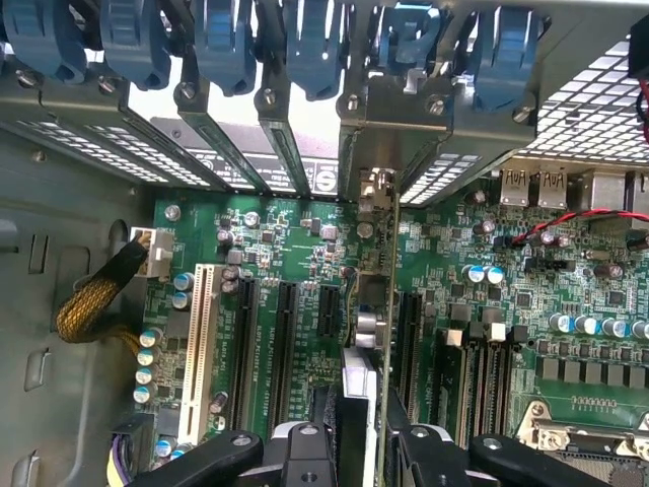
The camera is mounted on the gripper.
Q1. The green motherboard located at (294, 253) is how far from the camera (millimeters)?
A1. 206 millimeters

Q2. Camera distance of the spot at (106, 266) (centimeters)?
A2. 14.7 centimeters

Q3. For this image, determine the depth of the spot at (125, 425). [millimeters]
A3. 189 millimeters

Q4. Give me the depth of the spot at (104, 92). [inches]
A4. 3.9 inches

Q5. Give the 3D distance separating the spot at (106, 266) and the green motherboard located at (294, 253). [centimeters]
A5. 8.8 centimeters

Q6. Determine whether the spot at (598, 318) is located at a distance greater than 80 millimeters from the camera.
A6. yes

